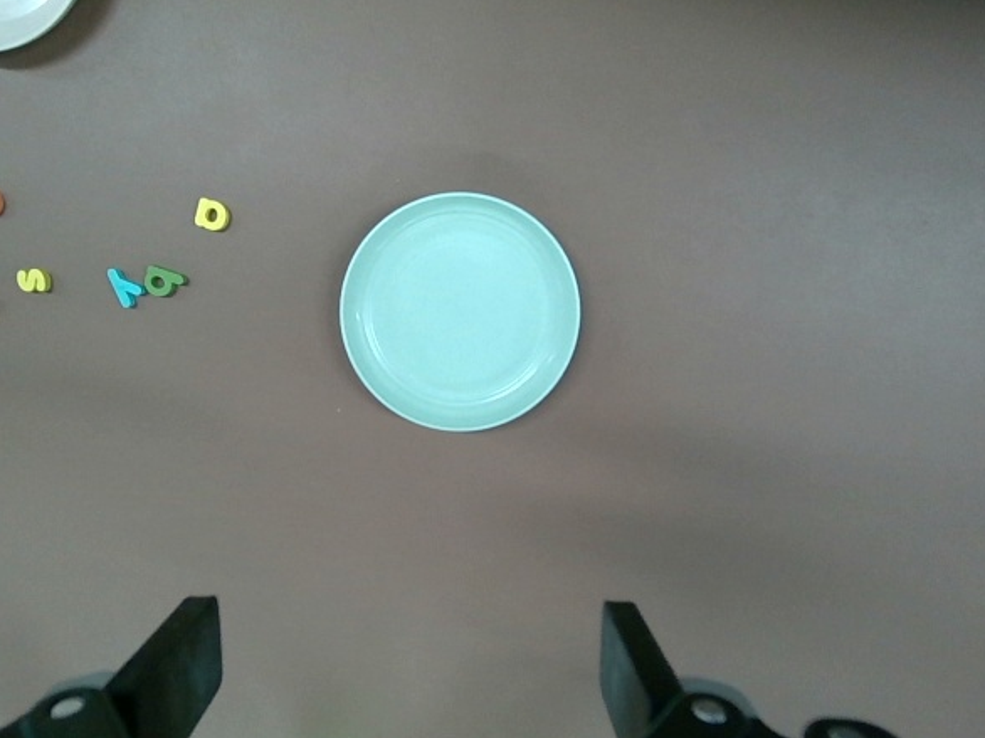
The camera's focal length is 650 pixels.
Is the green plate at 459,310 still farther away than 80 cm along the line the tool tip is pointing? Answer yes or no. No.
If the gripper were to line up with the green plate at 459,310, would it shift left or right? Right.
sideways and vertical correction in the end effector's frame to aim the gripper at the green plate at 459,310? Right: 1.5 cm, then up: 7.2 cm.
